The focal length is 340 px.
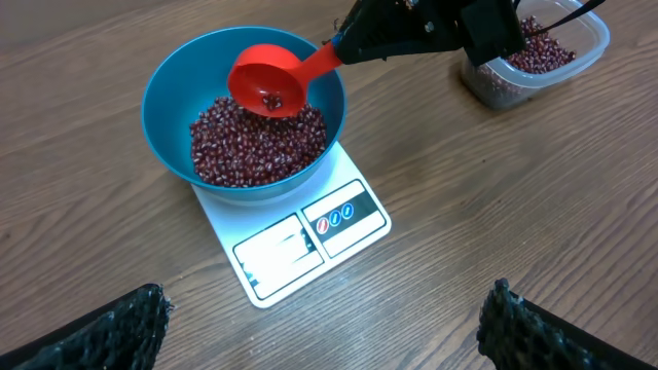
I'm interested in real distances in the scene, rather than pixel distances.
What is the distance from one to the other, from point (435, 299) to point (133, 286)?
0.926ft

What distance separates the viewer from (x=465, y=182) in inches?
14.63

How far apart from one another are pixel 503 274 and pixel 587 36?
0.307 m

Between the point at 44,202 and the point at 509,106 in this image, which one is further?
the point at 509,106

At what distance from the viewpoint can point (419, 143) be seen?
390mm

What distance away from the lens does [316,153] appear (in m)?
0.309

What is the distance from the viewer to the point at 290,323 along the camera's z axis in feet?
0.986

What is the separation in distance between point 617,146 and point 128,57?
620 millimetres

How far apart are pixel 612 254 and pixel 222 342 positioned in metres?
0.399

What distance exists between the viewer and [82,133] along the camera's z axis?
0.370 m

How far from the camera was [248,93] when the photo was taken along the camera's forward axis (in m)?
0.278

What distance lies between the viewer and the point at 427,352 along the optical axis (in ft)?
0.975

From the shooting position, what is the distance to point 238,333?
0.294 m

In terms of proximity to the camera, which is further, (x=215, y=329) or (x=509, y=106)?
(x=509, y=106)

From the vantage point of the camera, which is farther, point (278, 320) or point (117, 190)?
point (117, 190)

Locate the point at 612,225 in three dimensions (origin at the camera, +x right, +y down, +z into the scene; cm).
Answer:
(30.7, 4.4, 36.0)

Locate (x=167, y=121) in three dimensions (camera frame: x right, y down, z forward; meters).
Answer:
(-0.145, -0.057, 0.295)

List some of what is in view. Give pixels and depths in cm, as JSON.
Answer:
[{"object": "scale", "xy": [298, 247], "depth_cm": 31.2}, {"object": "tub", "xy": [535, 62], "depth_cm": 41.5}]
